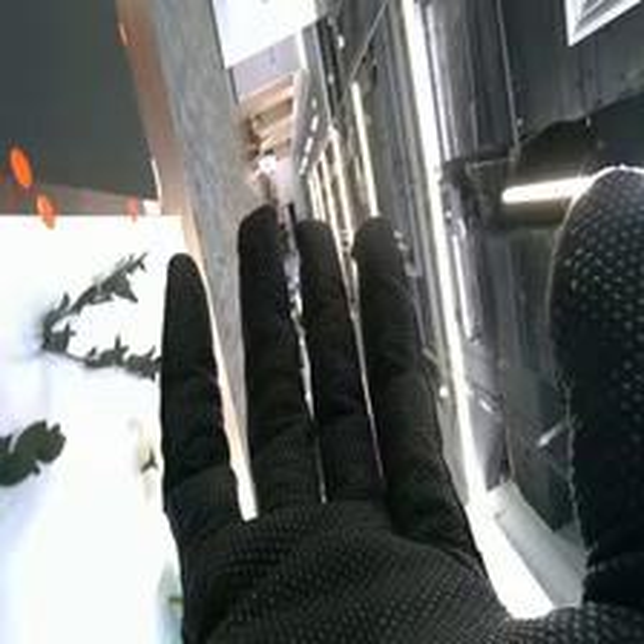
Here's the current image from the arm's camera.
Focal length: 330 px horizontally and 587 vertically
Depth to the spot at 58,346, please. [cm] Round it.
19 centimetres
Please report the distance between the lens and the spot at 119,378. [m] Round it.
0.24 metres
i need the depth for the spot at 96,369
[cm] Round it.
22 centimetres
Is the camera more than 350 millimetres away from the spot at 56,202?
no
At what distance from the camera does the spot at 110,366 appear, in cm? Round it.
24 centimetres
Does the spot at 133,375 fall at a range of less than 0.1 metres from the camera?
no
